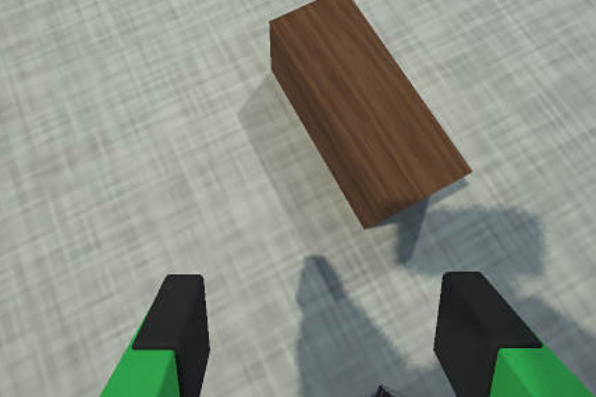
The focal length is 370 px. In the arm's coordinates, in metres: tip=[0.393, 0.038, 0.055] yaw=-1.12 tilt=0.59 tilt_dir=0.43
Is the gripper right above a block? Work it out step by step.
Block: pixel (361, 109)
Spot straight below the gripper: (301, 293)
Offset right in the picture ≈ 0.027 m
Offset up in the picture ≈ 0.083 m
Picture right, in the arm's axes = (cos(yaw), sin(yaw)) = (cos(-1.12), sin(-1.12)) = (0.436, -0.900)
Picture up, in the arm's axes = (-sin(yaw), cos(yaw)) = (0.900, 0.436)
Move = offset right * picture right + offset up * picture up = 0.027 * (0.436, -0.900) + 0.083 * (0.900, 0.436) = (0.086, 0.012) m
Target = tip + move = (0.393, 0.038) + (0.086, 0.012) = (0.479, 0.050) m
Length of the move = sqrt(0.086^2 + 0.012^2) = 0.087 m
Lined up (within 0.02 m)? 0.087 >= 0.02, so no
